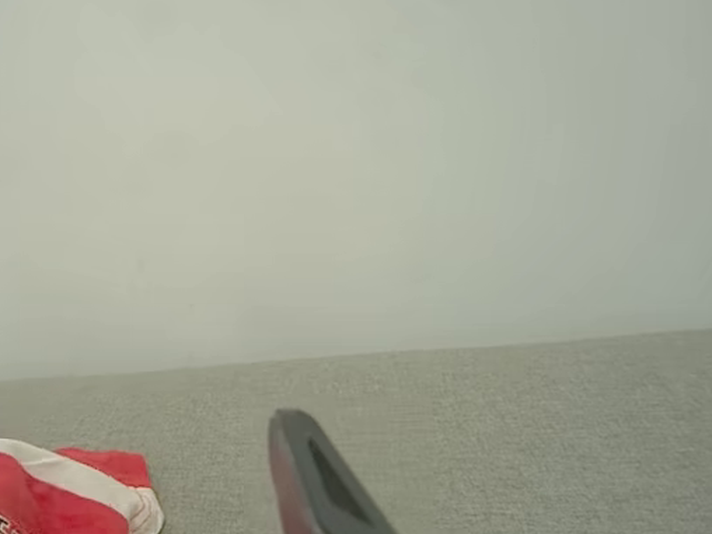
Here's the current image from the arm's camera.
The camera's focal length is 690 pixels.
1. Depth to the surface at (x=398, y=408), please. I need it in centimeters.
36.4
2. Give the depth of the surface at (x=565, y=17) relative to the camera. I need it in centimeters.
51.7
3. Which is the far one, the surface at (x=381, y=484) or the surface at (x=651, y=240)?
surface at (x=651, y=240)
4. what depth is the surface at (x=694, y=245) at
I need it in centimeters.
57.3
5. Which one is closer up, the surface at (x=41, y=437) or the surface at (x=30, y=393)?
surface at (x=41, y=437)
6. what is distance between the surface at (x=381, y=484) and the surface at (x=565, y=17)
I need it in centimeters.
34.3
